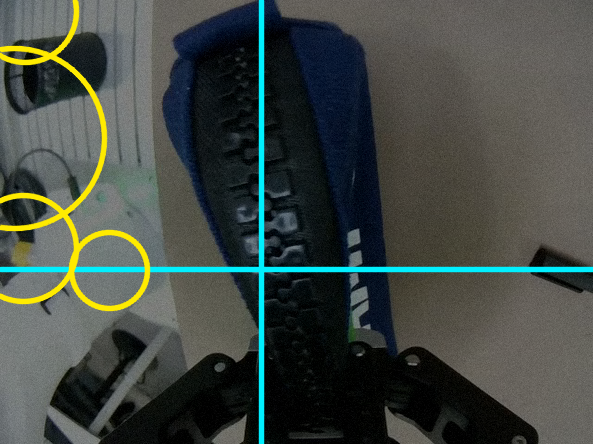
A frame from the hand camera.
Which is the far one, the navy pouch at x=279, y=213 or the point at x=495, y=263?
That would be the point at x=495, y=263.
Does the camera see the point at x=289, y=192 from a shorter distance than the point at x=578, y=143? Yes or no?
yes
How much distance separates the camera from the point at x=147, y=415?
The depth is 8 cm.
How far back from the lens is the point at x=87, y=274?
The point at x=87, y=274 sits about 30 cm away.
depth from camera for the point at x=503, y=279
Somewhere near 16 cm.
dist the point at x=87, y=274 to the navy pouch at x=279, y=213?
~33 cm
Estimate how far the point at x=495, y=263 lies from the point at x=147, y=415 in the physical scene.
17 cm or so.
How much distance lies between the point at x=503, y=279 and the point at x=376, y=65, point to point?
~13 cm
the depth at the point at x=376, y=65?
13 cm.
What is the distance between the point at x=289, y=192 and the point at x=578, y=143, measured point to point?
About 15 cm apart.
